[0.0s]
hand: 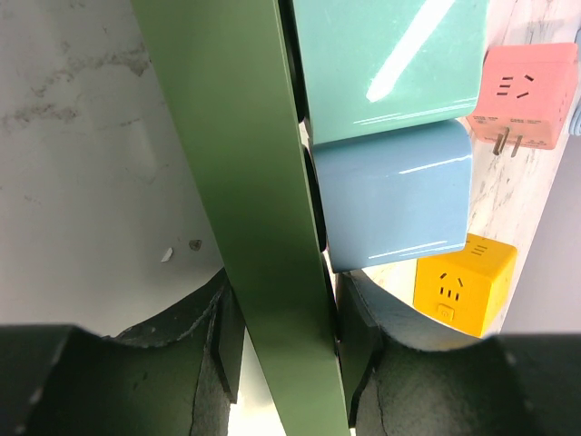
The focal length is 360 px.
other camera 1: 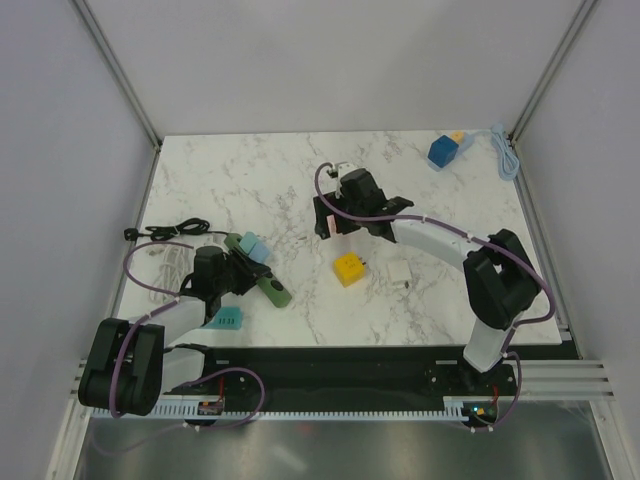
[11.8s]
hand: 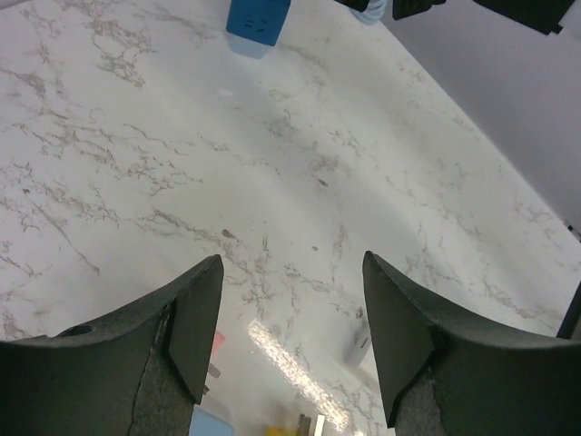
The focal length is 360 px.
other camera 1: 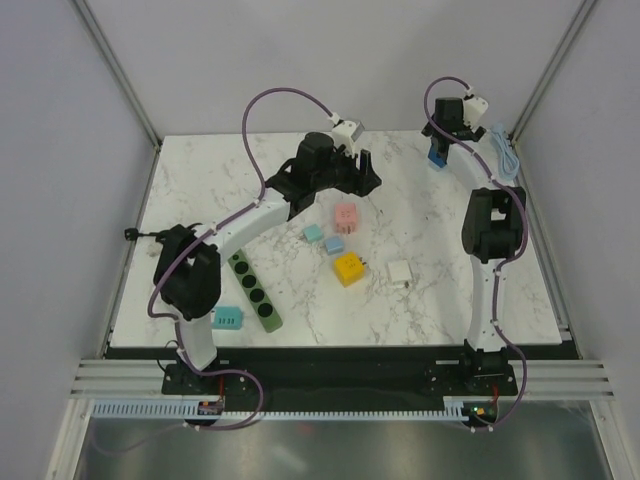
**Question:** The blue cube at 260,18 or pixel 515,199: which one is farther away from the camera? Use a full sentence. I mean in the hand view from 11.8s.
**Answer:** Between the blue cube at 260,18 and pixel 515,199, the greater distance from the camera belongs to pixel 515,199.

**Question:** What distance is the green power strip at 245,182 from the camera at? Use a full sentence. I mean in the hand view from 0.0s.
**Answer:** From where the picture was taken, the green power strip at 245,182 is about 4 in away.

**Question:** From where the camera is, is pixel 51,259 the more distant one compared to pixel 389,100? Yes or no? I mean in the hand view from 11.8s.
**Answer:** No.

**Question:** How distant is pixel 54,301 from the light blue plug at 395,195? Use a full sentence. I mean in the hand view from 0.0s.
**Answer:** Measured point to point, the light blue plug at 395,195 and pixel 54,301 are 4 in apart.

